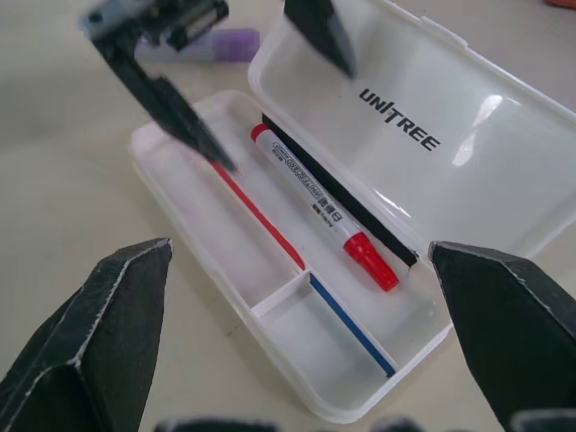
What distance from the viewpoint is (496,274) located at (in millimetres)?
78

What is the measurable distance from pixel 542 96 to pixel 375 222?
0.312 feet

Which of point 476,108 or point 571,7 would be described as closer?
point 476,108

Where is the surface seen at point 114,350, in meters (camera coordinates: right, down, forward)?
(-0.030, 0.023, 0.067)

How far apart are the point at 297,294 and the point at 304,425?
0.059 metres

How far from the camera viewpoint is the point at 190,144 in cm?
17.7

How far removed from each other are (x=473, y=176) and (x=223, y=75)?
0.195 m

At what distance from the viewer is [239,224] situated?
226 mm

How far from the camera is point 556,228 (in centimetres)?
17.6

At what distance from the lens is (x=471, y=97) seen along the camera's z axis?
19.3 centimetres

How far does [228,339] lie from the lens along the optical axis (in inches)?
7.59

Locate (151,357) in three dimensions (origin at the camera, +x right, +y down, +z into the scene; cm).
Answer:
(-2.9, 3.0, 8.4)

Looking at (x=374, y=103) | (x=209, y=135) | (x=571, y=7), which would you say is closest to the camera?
(x=209, y=135)

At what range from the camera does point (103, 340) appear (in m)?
0.063

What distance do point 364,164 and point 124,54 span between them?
0.448ft

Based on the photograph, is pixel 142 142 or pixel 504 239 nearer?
pixel 504 239

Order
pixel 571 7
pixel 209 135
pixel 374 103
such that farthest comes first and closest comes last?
pixel 571 7, pixel 374 103, pixel 209 135

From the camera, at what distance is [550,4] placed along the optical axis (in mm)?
365

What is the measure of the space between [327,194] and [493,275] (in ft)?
0.505

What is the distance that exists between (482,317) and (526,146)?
129 mm

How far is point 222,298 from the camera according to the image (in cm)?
20.4

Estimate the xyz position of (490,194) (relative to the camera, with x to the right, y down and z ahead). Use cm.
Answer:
(9.6, -1.0, 19.1)
